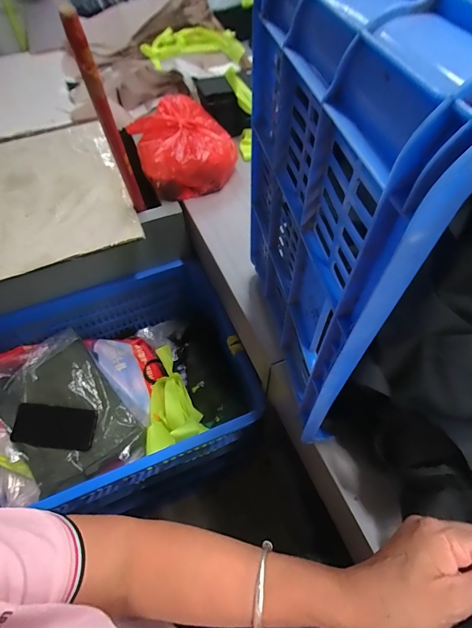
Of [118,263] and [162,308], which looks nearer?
[118,263]

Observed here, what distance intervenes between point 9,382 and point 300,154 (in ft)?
2.43

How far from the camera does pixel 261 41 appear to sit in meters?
0.32

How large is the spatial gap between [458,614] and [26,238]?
2.469ft

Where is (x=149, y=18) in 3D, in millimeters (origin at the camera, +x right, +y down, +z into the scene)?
(-252, -858, 970)

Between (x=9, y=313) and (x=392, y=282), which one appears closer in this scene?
(x=392, y=282)

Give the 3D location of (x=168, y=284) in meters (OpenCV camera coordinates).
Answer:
(-0.170, -0.073, 0.840)

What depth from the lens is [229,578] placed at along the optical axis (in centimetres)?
28.4

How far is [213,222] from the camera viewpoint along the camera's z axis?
0.70 meters

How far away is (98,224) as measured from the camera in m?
0.66

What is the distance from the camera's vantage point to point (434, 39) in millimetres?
171

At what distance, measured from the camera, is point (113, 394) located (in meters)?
0.75

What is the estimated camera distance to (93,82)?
426 mm

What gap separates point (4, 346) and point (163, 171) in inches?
20.35

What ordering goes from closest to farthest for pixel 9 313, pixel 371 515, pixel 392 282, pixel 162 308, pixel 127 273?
1. pixel 392 282
2. pixel 371 515
3. pixel 9 313
4. pixel 127 273
5. pixel 162 308

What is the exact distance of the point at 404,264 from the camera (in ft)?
0.50

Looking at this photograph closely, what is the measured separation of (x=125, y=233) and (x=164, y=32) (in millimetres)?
773

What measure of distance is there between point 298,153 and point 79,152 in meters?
0.67

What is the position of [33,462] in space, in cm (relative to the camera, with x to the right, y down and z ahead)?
(-40.7, 29.9, 67.2)

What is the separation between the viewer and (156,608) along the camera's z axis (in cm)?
29.9

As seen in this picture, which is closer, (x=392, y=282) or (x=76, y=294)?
(x=392, y=282)

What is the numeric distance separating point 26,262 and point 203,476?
2.047ft

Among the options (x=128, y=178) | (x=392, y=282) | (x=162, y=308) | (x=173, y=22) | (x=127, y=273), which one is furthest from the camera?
(x=173, y=22)
